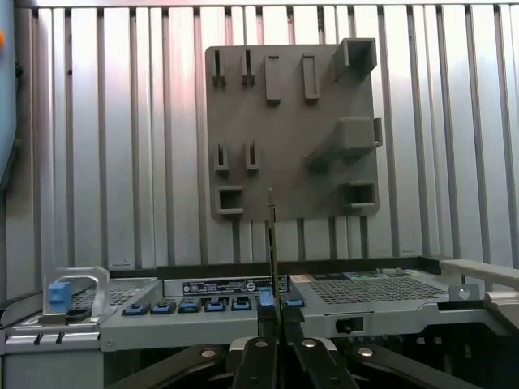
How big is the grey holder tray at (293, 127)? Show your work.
Real span ≈ 20.2 cm
Edges: (207, 136), (381, 125)
Span in the image = sqrt((381 - 207)^2 + (136 - 125)^2) = 174 px
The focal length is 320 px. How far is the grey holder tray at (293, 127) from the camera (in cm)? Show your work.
Depth = focal length * real span / span in the image = 320 * 20.2 / 174 = 37.1 cm
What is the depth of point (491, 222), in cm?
40.7
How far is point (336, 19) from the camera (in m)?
0.416
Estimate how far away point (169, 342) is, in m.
0.217
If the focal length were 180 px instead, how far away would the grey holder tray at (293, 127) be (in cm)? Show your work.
Depth = focal length * real span / span in the image = 180 * 20.2 / 174 = 20.9 cm
